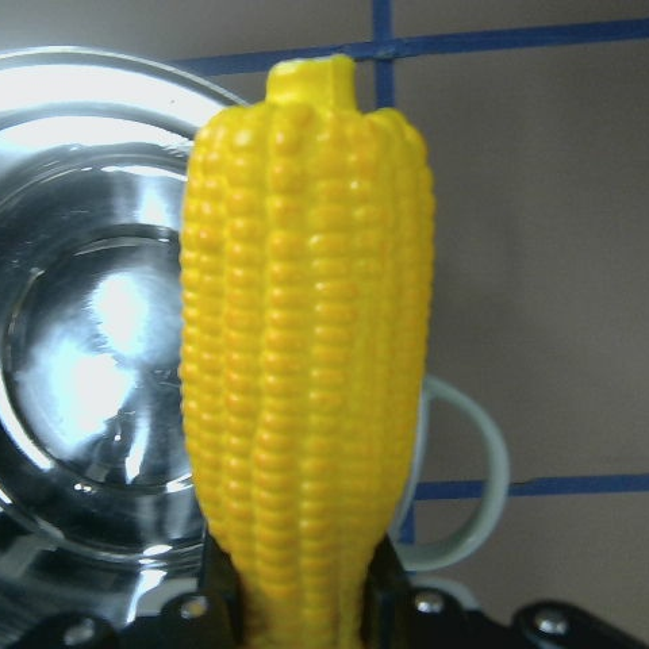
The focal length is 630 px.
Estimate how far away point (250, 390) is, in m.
0.125
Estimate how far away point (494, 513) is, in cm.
21.9
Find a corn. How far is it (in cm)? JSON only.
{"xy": [307, 233], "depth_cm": 11.6}
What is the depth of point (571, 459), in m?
0.343
